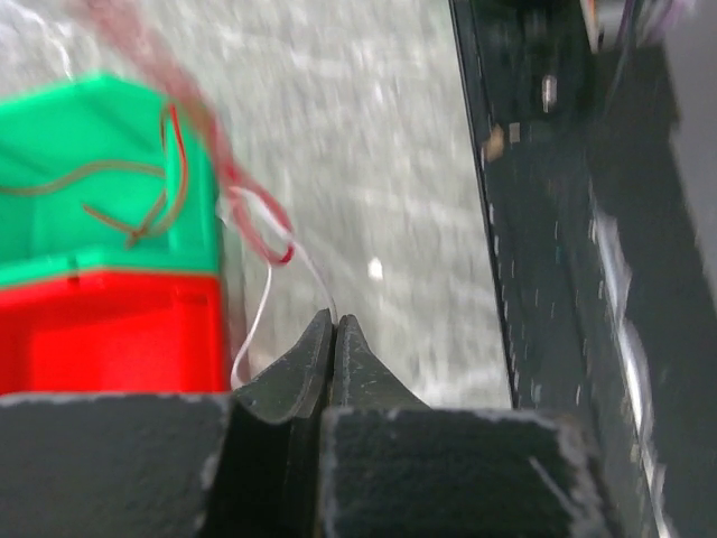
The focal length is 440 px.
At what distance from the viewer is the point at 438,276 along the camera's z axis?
27.9cm

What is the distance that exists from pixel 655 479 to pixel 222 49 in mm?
407

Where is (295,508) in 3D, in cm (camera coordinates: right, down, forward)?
(-0.9, 3.5, 6.5)

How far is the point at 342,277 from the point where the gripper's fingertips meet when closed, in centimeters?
14.1

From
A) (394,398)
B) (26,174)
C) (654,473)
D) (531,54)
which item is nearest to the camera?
(394,398)

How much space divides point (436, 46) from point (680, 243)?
205mm

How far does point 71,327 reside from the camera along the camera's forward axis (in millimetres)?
311

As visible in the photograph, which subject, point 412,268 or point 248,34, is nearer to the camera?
point 412,268

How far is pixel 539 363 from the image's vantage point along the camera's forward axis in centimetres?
25.8

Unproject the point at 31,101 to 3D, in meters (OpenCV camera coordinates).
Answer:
(-0.199, -0.104, 0.265)

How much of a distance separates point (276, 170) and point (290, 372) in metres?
0.244

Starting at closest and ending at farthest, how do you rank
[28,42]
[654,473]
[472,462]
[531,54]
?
[472,462], [654,473], [531,54], [28,42]

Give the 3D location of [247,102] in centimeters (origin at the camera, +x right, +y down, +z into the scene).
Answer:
(-8.3, -12.8, 32.9)

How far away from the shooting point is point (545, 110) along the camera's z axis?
282 mm

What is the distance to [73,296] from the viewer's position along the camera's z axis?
0.241 m

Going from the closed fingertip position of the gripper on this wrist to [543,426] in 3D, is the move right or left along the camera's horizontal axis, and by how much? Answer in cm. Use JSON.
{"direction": "right", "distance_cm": 2.0}

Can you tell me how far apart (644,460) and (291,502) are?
0.824 feet

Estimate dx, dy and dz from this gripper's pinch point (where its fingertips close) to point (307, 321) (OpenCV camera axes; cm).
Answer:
(-2.6, 1.5, 13.8)

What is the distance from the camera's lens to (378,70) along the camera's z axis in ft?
1.036

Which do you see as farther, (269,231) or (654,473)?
(269,231)

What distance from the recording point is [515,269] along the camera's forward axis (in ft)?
0.887

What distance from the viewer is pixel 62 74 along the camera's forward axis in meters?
0.367

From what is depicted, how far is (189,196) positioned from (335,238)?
96 millimetres

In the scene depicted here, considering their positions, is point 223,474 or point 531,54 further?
point 531,54

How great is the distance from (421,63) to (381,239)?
13.2 cm

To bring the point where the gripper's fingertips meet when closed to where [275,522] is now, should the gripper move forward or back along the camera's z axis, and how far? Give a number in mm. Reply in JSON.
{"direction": "back", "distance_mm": 92}

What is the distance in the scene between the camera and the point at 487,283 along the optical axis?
273 mm
